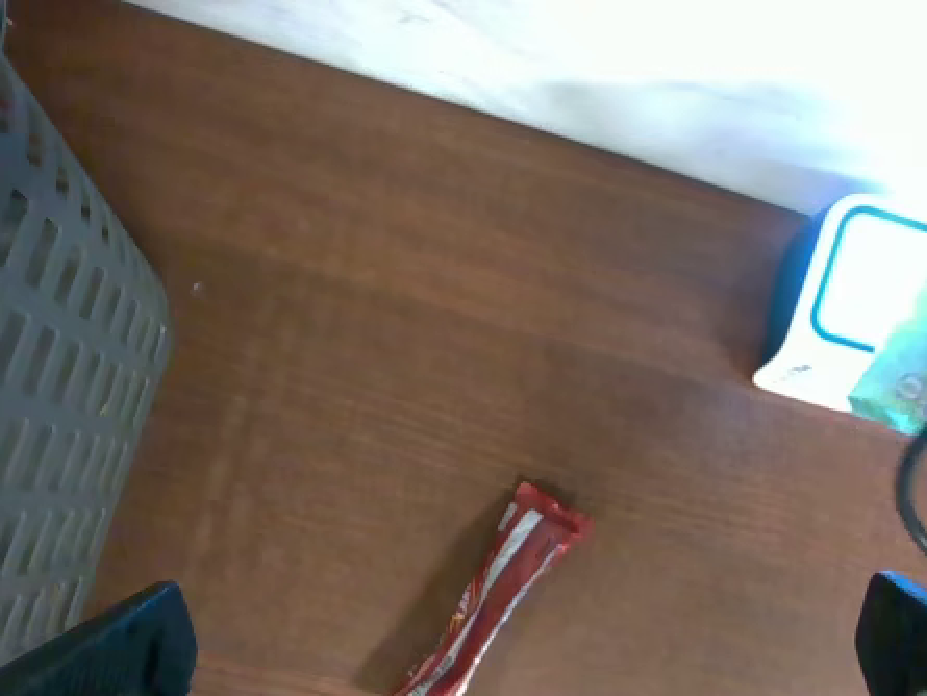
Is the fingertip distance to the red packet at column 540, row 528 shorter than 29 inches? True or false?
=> true
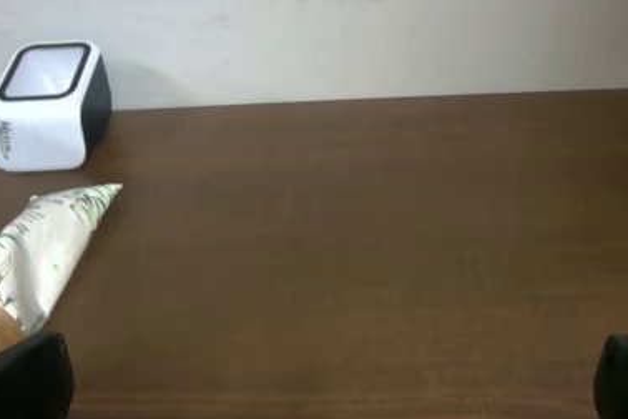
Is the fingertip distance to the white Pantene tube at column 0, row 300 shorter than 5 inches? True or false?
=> false
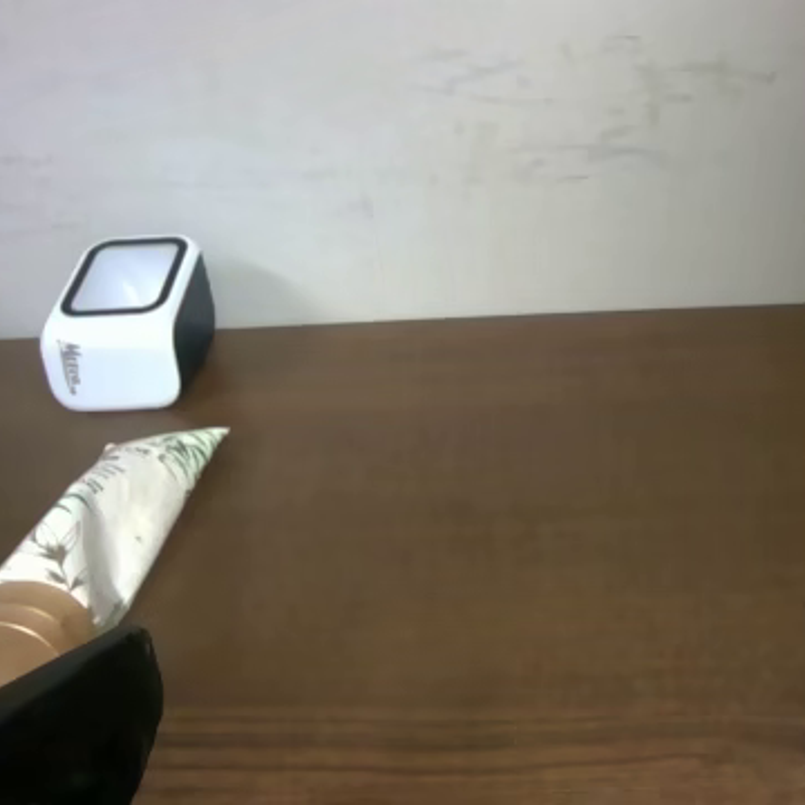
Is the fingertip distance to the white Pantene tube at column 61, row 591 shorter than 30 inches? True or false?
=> true
